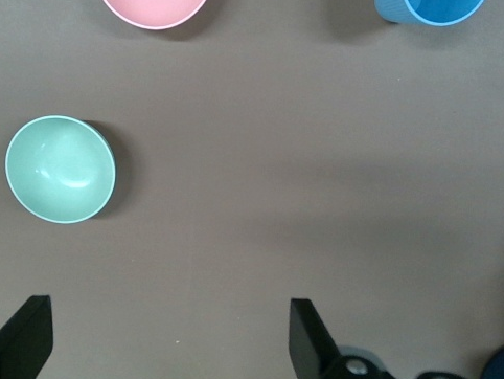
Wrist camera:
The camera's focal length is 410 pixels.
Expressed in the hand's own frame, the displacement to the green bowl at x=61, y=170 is seven inches left, zero inches up and fifteen inches forward.
